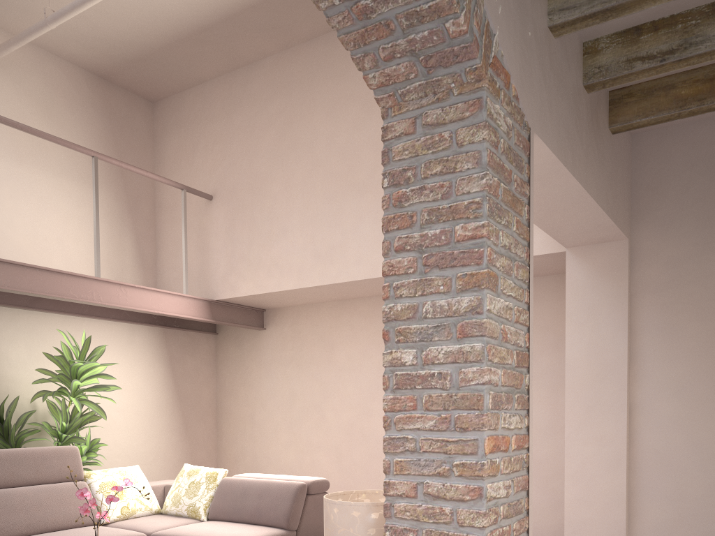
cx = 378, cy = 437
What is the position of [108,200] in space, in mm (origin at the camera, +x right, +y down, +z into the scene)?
(-2516, -2201, 5890)

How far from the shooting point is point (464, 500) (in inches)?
82.8

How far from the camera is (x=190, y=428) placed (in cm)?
663

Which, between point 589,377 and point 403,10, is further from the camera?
point 589,377

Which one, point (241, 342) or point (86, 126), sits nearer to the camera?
point (86, 126)

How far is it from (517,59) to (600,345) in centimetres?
215

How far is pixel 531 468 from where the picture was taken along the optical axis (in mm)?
2429

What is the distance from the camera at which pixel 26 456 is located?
428cm

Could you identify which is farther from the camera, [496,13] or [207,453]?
[207,453]

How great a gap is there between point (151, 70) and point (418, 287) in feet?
16.4

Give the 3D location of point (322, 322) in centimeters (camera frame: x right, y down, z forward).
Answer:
(-54, -111, 612)

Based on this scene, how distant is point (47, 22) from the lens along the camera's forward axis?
450 centimetres

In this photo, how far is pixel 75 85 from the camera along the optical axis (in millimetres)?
5596

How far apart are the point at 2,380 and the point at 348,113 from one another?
137 inches

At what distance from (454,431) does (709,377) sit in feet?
7.89

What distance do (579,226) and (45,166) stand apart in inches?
177

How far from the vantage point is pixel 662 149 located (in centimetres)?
386

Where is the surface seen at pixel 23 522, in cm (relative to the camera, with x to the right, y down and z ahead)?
(-229, 55, 407)

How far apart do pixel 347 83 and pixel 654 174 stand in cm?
258

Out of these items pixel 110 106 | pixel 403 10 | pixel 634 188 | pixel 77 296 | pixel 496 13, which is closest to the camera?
pixel 403 10

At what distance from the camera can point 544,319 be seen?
4974 mm

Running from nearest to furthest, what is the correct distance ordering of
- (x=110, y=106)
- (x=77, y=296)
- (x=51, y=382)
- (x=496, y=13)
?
(x=496, y=13), (x=77, y=296), (x=51, y=382), (x=110, y=106)

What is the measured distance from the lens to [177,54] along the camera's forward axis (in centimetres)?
543
